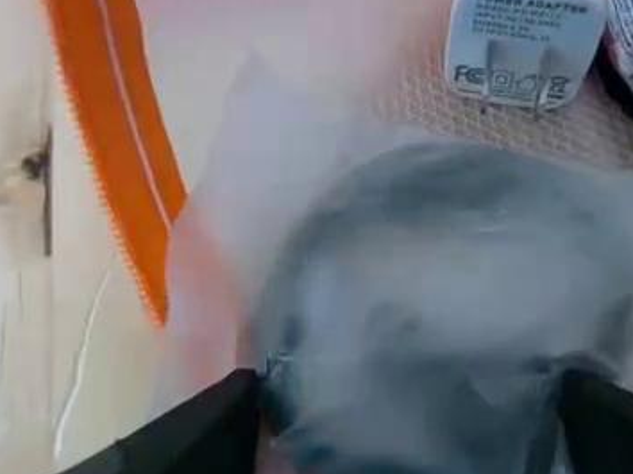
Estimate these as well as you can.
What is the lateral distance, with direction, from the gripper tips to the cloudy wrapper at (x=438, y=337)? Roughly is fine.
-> 4 millimetres to the right
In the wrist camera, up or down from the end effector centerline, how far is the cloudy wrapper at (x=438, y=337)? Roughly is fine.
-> 12 millimetres up
